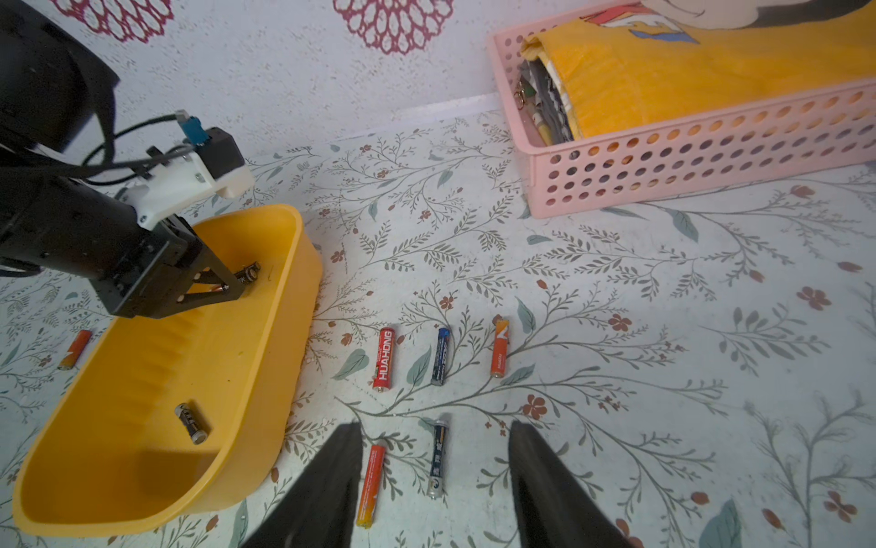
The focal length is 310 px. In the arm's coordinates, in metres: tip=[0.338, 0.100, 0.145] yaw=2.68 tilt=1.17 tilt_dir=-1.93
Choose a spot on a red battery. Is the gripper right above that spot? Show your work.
Red battery: at (384, 358)
Where the gripper would land: (485, 493)
Gap right in the picture ≈ -0.072 m
Gap up in the picture ≈ 0.084 m
Picture right, in the arm's axes = (cos(yaw), sin(yaw)) = (cos(2.68), sin(2.68)) = (-0.895, 0.445)
Picture up, in the arm's axes = (-sin(yaw), cos(yaw)) = (-0.445, -0.895)
Move = gap right * picture right + gap up * picture up = -0.072 * (-0.895, 0.445) + 0.084 * (-0.445, -0.895) = (0.027, -0.107) m
Goal = tip + move = (0.338, 0.100) + (0.027, -0.107) = (0.365, -0.007) m
Length of the move = sqrt(0.027^2 + (-0.107)^2) = 0.110 m
Lined up (within 0.02 m)? 0.110 >= 0.02, so no
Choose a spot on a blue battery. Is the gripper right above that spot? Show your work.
Blue battery: at (440, 356)
Where the gripper would land: (485, 493)
Gap right in the picture ≈ -0.025 m
Gap up in the picture ≈ 0.082 m
Picture right, in the arm's axes = (cos(yaw), sin(yaw)) = (cos(2.68), sin(2.68)) = (-0.895, 0.445)
Picture up, in the arm's axes = (-sin(yaw), cos(yaw)) = (-0.445, -0.895)
Move = gap right * picture right + gap up * picture up = -0.025 * (-0.895, 0.445) + 0.082 * (-0.445, -0.895) = (-0.014, -0.085) m
Goal = tip + move = (0.338, 0.100) + (-0.014, -0.085) = (0.324, 0.015) m
Length of the move = sqrt((-0.014)^2 + (-0.085)^2) = 0.086 m
Lined up (within 0.02 m)? 0.086 >= 0.02, so no
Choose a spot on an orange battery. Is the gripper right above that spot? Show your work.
Orange battery: at (500, 348)
Where the gripper would land: (485, 493)
Gap right in the picture ≈ 0.022 m
Gap up in the picture ≈ 0.084 m
Picture right, in the arm's axes = (cos(yaw), sin(yaw)) = (cos(2.68), sin(2.68)) = (-0.895, 0.445)
Picture up, in the arm's axes = (-sin(yaw), cos(yaw)) = (-0.445, -0.895)
Move = gap right * picture right + gap up * picture up = 0.022 * (-0.895, 0.445) + 0.084 * (-0.445, -0.895) = (-0.057, -0.065) m
Goal = tip + move = (0.338, 0.100) + (-0.057, -0.065) = (0.281, 0.035) m
Length of the move = sqrt((-0.057)^2 + (-0.065)^2) = 0.086 m
Lined up (within 0.02 m)? 0.086 >= 0.02, so no
